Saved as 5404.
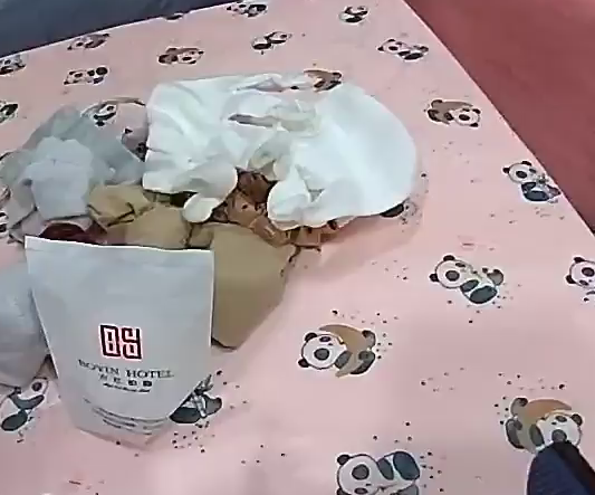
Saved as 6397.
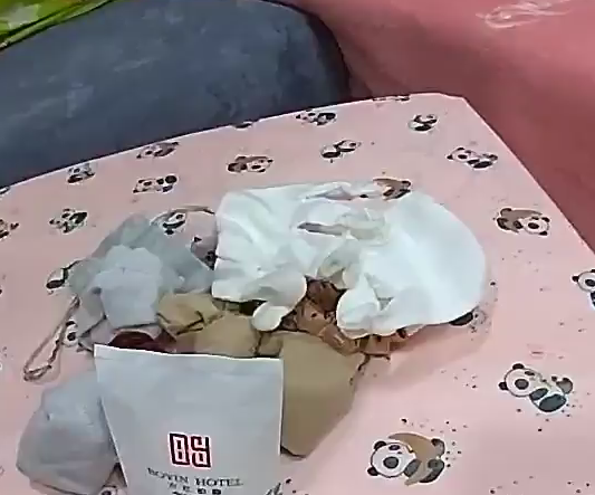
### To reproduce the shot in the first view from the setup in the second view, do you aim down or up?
Down.

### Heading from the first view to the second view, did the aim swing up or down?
Up.

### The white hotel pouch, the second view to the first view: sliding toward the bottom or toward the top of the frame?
Toward the top.

